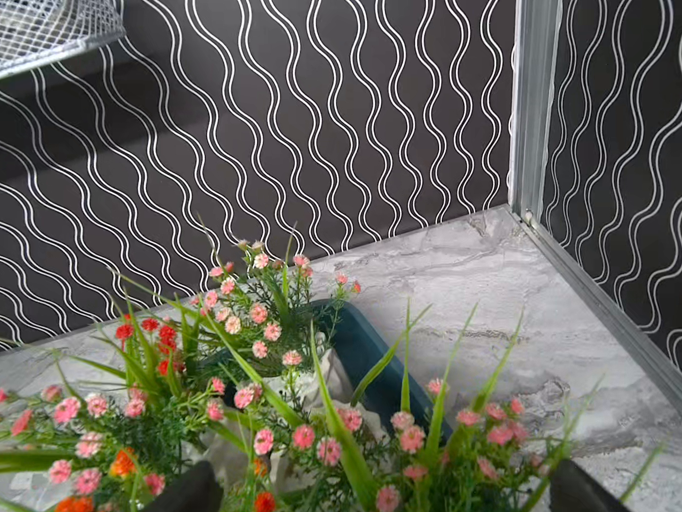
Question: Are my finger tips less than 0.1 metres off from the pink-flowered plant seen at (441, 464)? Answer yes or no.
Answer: yes

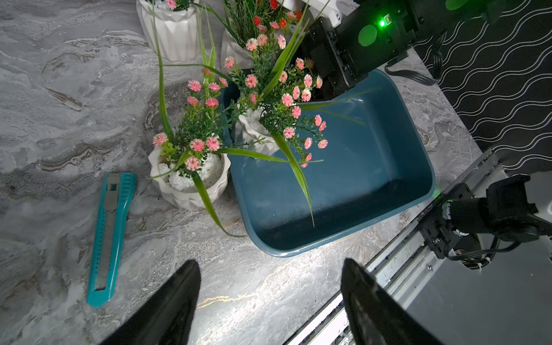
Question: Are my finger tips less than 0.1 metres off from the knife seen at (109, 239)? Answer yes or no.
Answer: no

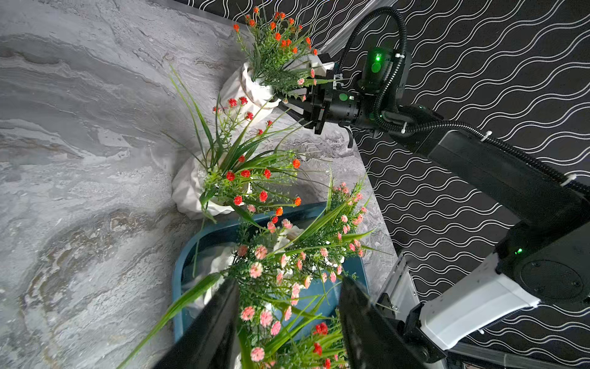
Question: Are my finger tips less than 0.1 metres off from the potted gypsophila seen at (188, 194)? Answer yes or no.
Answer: no

